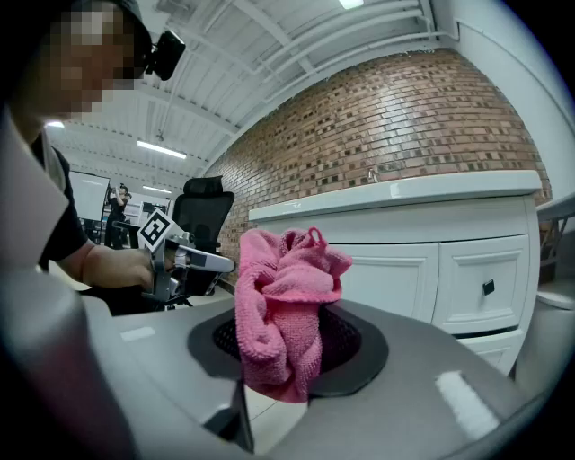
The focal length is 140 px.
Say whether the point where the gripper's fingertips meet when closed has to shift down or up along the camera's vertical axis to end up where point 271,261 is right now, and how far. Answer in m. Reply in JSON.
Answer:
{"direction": "up", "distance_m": 0.027}

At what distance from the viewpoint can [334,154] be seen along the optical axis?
0.913m

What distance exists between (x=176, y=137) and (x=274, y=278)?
4114 millimetres

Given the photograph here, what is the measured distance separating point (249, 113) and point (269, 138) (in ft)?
3.886

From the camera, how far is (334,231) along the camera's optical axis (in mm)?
389

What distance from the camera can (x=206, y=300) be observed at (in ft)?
4.073

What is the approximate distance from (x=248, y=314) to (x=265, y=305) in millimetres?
13

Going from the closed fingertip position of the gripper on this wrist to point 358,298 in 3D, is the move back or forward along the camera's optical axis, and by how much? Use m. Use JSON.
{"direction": "forward", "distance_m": 0.211}

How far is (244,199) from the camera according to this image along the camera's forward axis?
1623mm

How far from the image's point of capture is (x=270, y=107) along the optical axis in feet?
5.257

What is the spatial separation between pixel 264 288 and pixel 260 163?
1.669 metres

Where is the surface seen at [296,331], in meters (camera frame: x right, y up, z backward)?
(0.004, -0.058, -0.064)

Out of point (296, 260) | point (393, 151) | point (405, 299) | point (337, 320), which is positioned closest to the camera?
point (337, 320)

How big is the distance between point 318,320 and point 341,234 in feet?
1.086

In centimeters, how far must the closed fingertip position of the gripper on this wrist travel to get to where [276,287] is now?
3.4

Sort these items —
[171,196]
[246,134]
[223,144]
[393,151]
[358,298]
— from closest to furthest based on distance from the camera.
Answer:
[358,298] < [393,151] < [246,134] < [223,144] < [171,196]

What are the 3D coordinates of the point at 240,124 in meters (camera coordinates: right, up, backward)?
(-0.970, 2.027, -2.215)

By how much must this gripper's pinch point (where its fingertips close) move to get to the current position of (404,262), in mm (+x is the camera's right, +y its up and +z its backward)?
(283, -33, -154)

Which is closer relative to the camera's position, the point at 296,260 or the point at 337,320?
the point at 337,320

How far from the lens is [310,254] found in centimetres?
8.8

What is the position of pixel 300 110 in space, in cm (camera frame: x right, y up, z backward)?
(12.2, 126.9, -121.1)

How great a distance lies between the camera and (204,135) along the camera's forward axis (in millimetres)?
2406

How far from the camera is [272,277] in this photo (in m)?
0.088

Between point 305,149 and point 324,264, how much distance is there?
1246 millimetres

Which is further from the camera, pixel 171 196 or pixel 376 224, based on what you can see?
pixel 171 196

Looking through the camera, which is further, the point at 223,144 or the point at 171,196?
the point at 171,196

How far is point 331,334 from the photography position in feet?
0.227
